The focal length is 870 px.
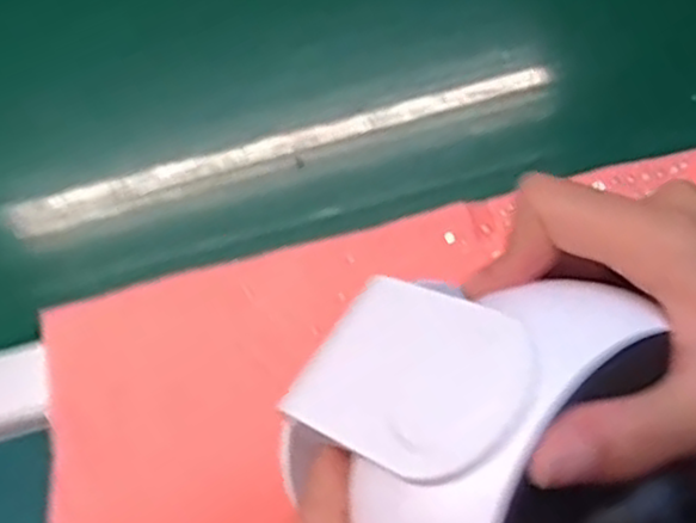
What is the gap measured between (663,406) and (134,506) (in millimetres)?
278

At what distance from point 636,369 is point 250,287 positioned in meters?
0.283

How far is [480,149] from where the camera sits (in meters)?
0.494

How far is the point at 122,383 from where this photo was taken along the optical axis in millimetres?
447

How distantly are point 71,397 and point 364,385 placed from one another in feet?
0.840

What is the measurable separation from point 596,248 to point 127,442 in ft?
0.913

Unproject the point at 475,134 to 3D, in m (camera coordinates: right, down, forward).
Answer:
(0.074, -0.073, 0.491)

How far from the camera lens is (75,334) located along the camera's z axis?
0.472 m

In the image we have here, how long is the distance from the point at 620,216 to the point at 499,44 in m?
0.809

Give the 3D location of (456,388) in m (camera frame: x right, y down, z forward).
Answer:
(0.027, 0.031, 0.211)

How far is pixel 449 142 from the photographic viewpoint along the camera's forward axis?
49.7cm

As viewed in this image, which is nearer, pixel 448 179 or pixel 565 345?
pixel 565 345

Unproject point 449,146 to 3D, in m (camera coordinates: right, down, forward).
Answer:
(0.060, -0.066, 0.496)

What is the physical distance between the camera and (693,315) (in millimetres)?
208

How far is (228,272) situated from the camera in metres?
0.469

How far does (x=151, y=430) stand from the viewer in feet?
1.416

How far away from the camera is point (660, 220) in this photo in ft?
0.707

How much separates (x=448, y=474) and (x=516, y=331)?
3.8 centimetres

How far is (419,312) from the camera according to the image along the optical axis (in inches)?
9.41
